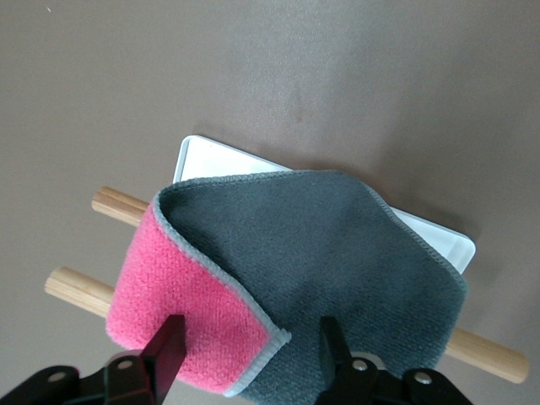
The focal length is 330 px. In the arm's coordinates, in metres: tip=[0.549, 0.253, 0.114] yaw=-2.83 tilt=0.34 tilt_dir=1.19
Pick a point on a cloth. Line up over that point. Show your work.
Cloth: at (321, 236)
Spot straight below the gripper: (252, 329)
Gap right in the image ≈ 0.031 m
Gap up in the image ≈ 0.036 m
Image right, in the arm's axes = (cos(yaw), sin(yaw)) = (cos(-2.83), sin(-2.83)) = (-0.952, -0.307)
Image up, in the arm's axes = (-sin(yaw), cos(yaw)) = (0.307, -0.952)
Move = gap right * image right + gap up * image up = 0.031 * (-0.952, -0.307) + 0.036 * (0.307, -0.952) = (-0.018, -0.044) m
Goal = tip + move = (0.549, 0.253) + (-0.018, -0.044) = (0.531, 0.209) m
Length of the move = sqrt((-0.018)^2 + (-0.044)^2) = 0.048 m
Lined up to begin with (within 0.02 m)? 0.048 >= 0.02, so no
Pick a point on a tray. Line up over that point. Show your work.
Tray: at (211, 156)
Spot straight below the gripper: (252, 329)
Gap right in the image ≈ -0.066 m
Gap up in the image ≈ 0.063 m
Image right, in the arm's axes = (cos(yaw), sin(yaw)) = (cos(-2.83), sin(-2.83)) = (-0.952, -0.307)
Image up, in the arm's axes = (-sin(yaw), cos(yaw)) = (0.307, -0.952)
Move = gap right * image right + gap up * image up = -0.066 * (-0.952, -0.307) + 0.063 * (0.307, -0.952) = (0.082, -0.040) m
Goal = tip + move = (0.549, 0.253) + (0.082, -0.040) = (0.631, 0.213) m
Length of the move = sqrt(0.082^2 + (-0.040)^2) = 0.091 m
Lined up to begin with (within 0.02 m)? 0.091 >= 0.02, so no
